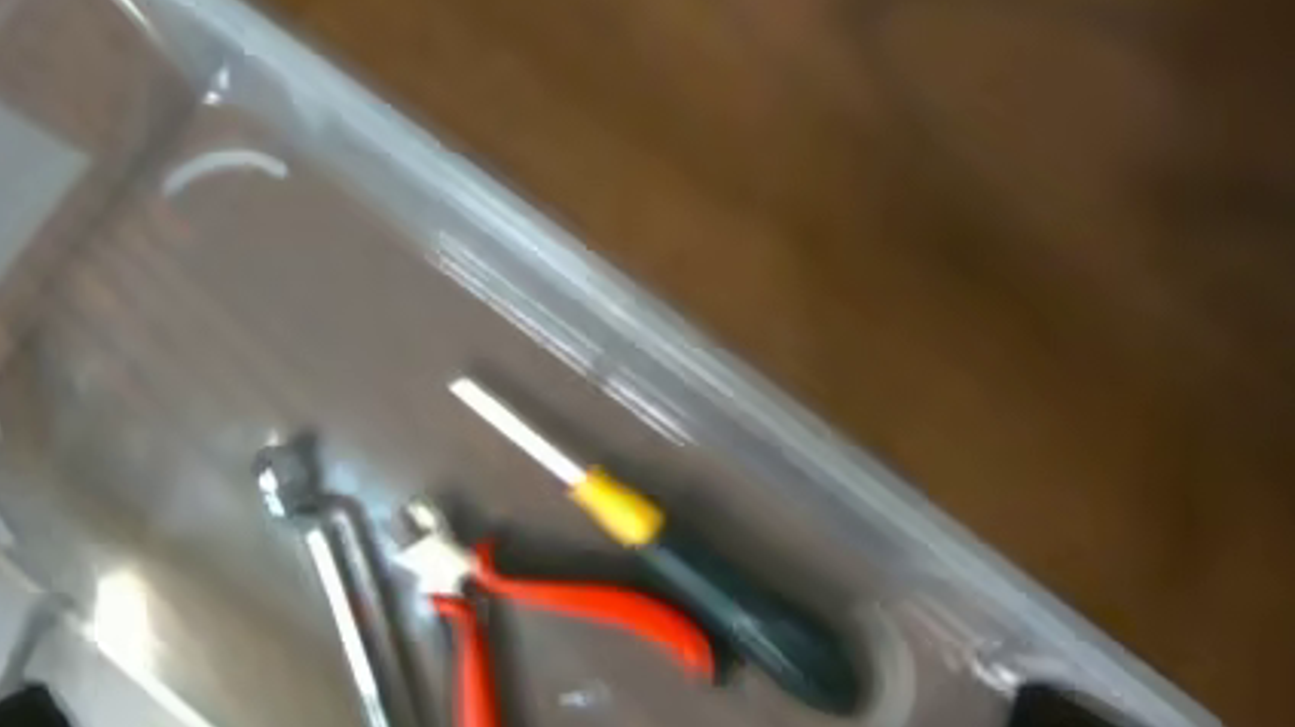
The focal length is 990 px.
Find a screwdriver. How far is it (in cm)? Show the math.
Pixel: (771, 633)
Opposite edges: (450, 383), (859, 698)
Span in the image = √((859 - 450)² + (698 - 383)²) = 516 px
Real span ≈ 14.9 cm
Distance from the camera = focal length · real span / span in the image = 990 · 14.9 / 516 = 28.6 cm
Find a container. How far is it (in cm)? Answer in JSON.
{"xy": [99, 255], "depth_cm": 30.5}
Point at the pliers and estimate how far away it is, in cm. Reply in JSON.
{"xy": [453, 566], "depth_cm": 29.7}
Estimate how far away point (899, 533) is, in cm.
29.0
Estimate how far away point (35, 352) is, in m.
0.306
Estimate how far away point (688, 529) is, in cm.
29.3
